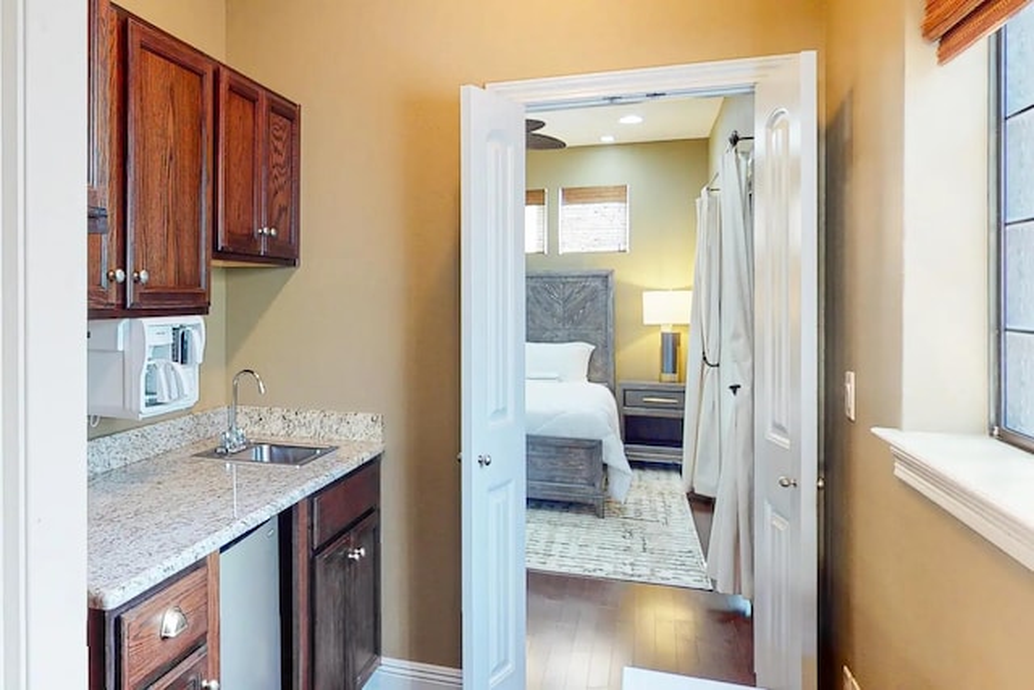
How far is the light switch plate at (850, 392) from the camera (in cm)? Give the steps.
Endpoints: (849, 371), (849, 420)
Real size ≈ 14.6 cm
Apparent size = 420 - 371 = 49 px
Focal length ≈ 610 px
Depth = focal length × real size / apparent size = 610 × 14.6 / 49 = 181.8 cm
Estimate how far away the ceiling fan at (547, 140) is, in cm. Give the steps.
Endpoints: (526, 143), (566, 143)
Real size ≈ 27.4 cm
Apparent size = 566 - 526 = 40 px
Depth = focal length × real size / apparent size = 610 × 27.4 / 40 = 417.9 cm
